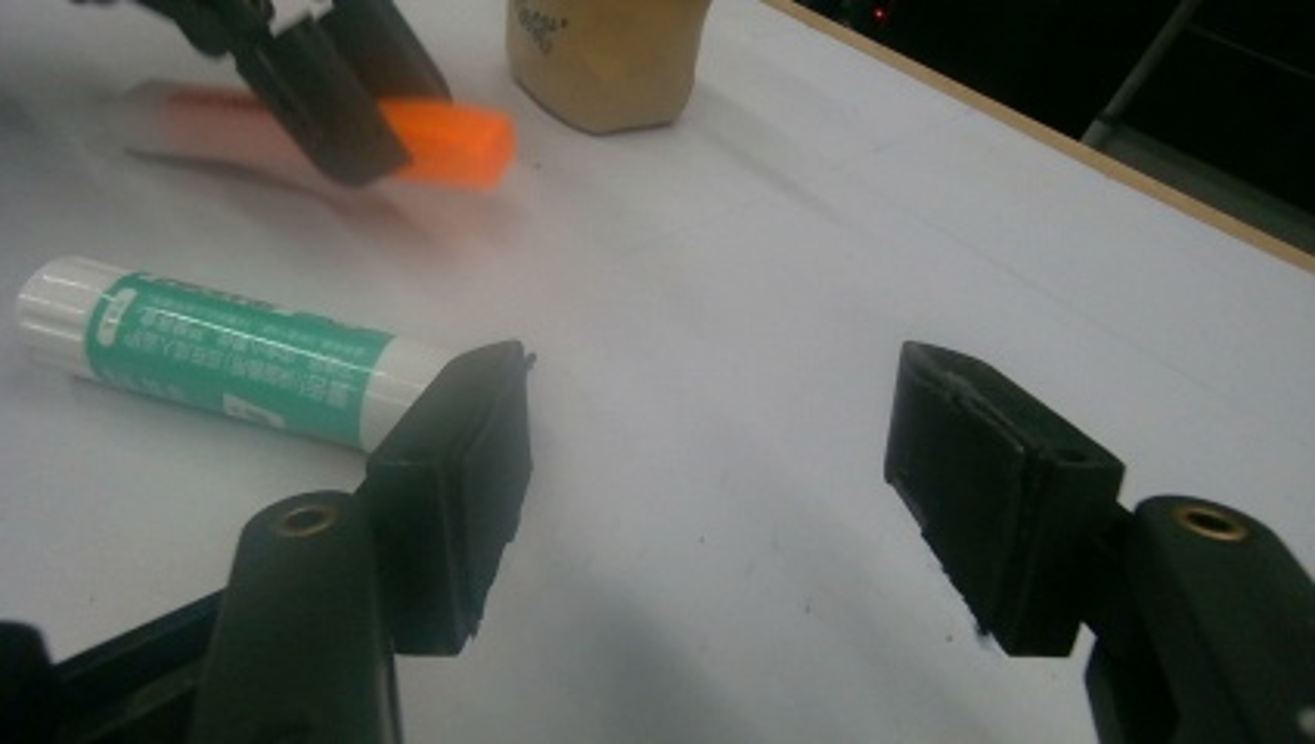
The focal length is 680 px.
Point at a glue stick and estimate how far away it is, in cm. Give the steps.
Position in the image: (311, 376)
Edge pixels: (212, 411), (240, 300)
Span in pixels = sqrt((240 - 212)^2 + (411 - 300)^2) = 114 px
Real span: about 2.3 cm
Distance = focal length * real span / span in pixels = 680 * 2.3 / 114 = 13.7 cm
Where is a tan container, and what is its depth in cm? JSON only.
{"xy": [606, 54], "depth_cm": 24.9}
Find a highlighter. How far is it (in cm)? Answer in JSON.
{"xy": [175, 119], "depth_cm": 22.2}
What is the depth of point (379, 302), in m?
0.182
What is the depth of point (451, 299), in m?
0.188
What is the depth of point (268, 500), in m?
0.136
